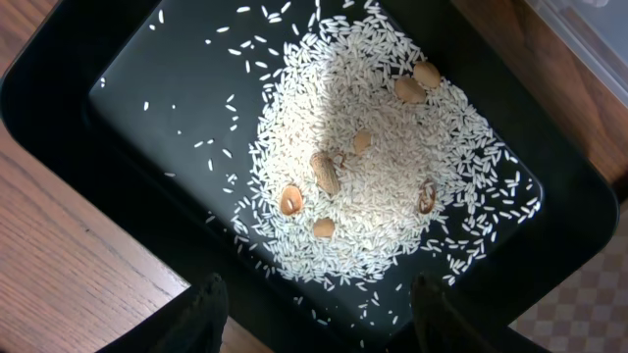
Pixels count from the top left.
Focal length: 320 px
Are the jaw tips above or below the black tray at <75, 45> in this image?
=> The jaw tips appear below the black tray at <75, 45> in the image.
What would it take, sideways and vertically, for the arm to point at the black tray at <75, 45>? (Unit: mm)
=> Translate 118 mm left and 62 mm up.
